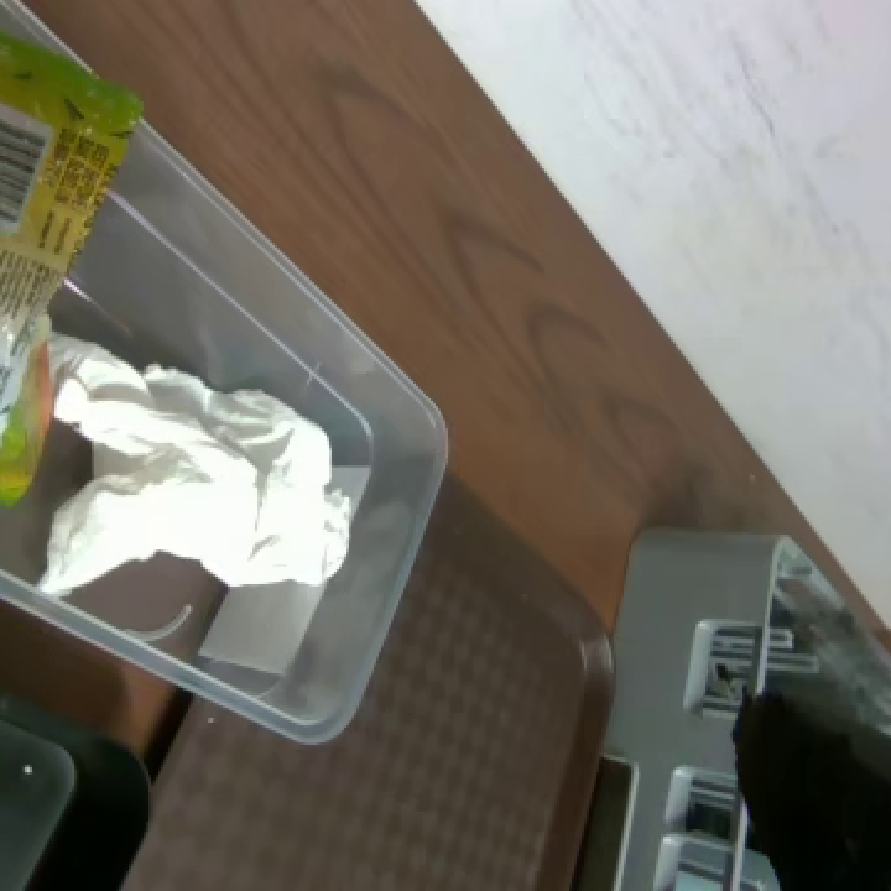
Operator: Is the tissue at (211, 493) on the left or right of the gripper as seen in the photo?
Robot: left
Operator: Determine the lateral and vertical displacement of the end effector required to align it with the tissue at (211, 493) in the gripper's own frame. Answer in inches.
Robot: left 1.9 / down 2.7
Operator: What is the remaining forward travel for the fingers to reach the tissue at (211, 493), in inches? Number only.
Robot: 7.0
